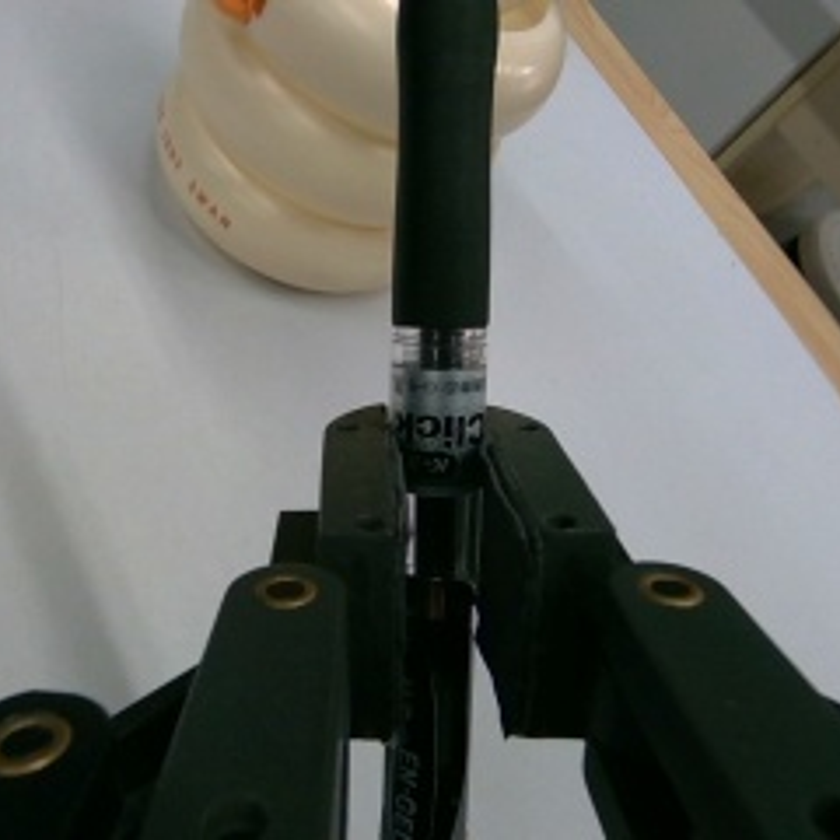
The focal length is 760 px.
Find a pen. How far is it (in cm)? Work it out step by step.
Location: (460, 43)
Edge pixels: (393, 419), (480, 420)
Apparent size = √((480 − 393)² + (420 − 419)²) = 87 px
Real size ≈ 1.0 cm
Depth = focal length × real size / apparent size = 760 × 1.0 / 87 = 8.7 cm
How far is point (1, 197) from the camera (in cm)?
22.1
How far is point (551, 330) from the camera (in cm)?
30.0
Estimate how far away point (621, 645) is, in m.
0.065
